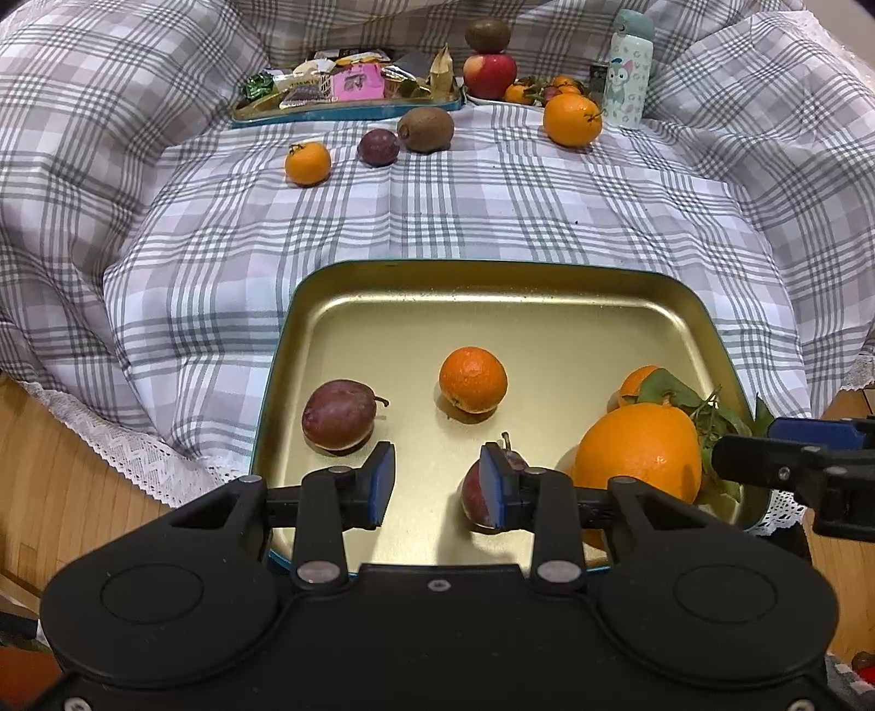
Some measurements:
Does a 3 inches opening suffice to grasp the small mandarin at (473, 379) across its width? yes
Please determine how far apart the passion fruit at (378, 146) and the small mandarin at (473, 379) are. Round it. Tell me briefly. About 10 inches.
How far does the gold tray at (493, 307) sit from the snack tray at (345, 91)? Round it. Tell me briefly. roughly 14 inches
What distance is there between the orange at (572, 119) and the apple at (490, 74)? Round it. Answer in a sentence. My estimate is 6 inches.
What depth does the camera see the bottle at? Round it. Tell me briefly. Approximately 17 inches.
